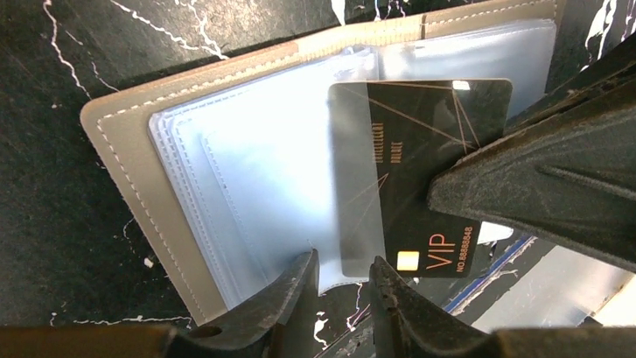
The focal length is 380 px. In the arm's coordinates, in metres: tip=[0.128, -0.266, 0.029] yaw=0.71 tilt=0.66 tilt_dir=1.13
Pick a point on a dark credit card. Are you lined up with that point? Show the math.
Dark credit card: at (436, 118)
Going straight down, the gripper lands at: (337, 255)
Error right in the image ≈ 0.025 m
Error up in the image ≈ 0.057 m
Image right, in the arm's axes = (cos(yaw), sin(yaw)) = (cos(0.71), sin(0.71)) = (0.758, 0.652)
Image up, in the arm's axes = (-sin(yaw), cos(yaw)) = (-0.652, 0.758)
Move = error right * image right + error up * image up = 0.025 * (0.758, 0.652) + 0.057 * (-0.652, 0.758) = (-0.018, 0.060) m
Target = tip + move = (0.128, -0.266) + (-0.018, 0.060) = (0.110, -0.206) m
Distance to move = sqrt((-0.018)^2 + 0.060^2) = 0.063 m
Lined up (within 0.02 m)? 0.063 >= 0.02, so no
